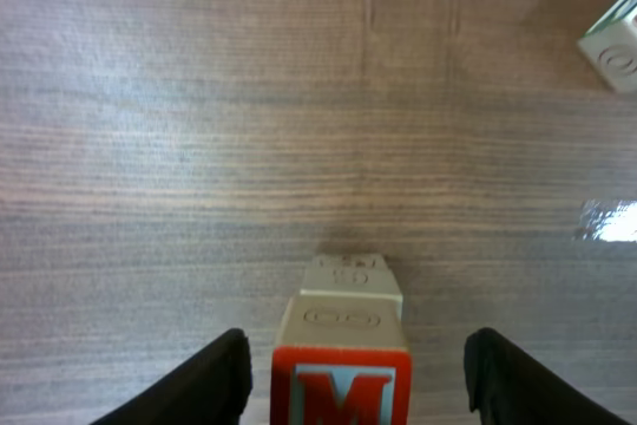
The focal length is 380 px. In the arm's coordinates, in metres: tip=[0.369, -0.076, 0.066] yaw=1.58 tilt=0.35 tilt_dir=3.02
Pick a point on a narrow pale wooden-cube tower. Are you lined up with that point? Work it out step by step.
Narrow pale wooden-cube tower: at (341, 360)
Going straight down, the gripper lands at: (360, 349)
Offset right in the image: about -0.005 m
Offset up in the image: about 0.003 m
Image right, in the arm's axes = (cos(yaw), sin(yaw)) = (cos(1.58), sin(1.58)) = (-0.009, 1.000)
Image up, in the arm's axes = (-sin(yaw), cos(yaw)) = (-1.000, -0.009)
Move = offset right * image right + offset up * image up = -0.005 * (-0.009, 1.000) + 0.003 * (-1.000, -0.009) = (-0.003, -0.005) m
Goal = tip + move = (0.369, -0.076) + (-0.003, -0.005) = (0.366, -0.081) m
Length of the move = sqrt((-0.003)^2 + (-0.005)^2) = 0.006 m
Lined up (within 0.02 m)? 0.006 < 0.02, so yes
